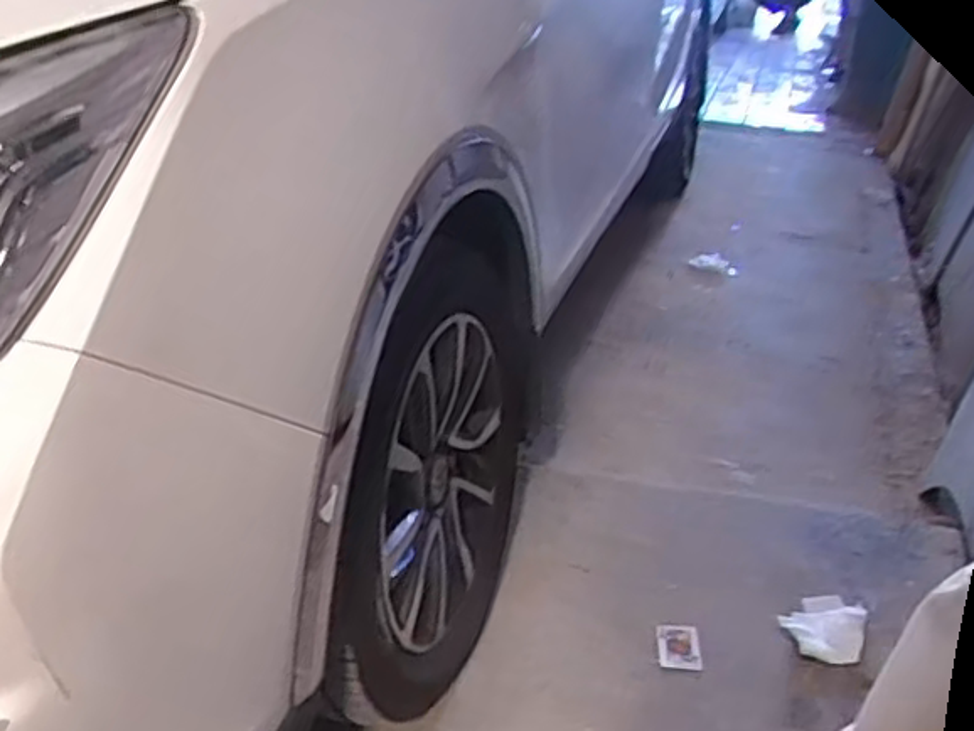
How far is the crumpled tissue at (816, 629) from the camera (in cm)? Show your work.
Endpoints: (777, 620), (867, 620)
True span: about 9.9 cm
Span in the image = 867 - 777 = 90 px
Focal length: about 980 px
Distance = focal length * true span / span in the image = 980 * 9.9 / 90 = 107.8 cm
